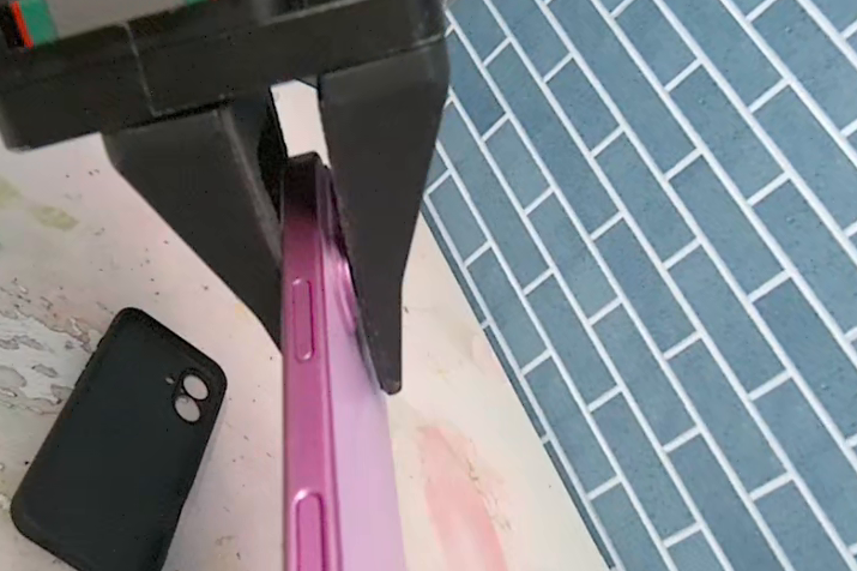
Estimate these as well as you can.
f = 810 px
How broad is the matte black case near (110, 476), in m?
0.076
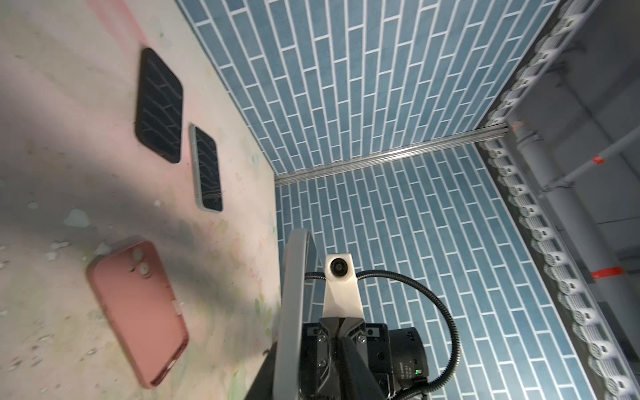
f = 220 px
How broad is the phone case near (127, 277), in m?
0.078
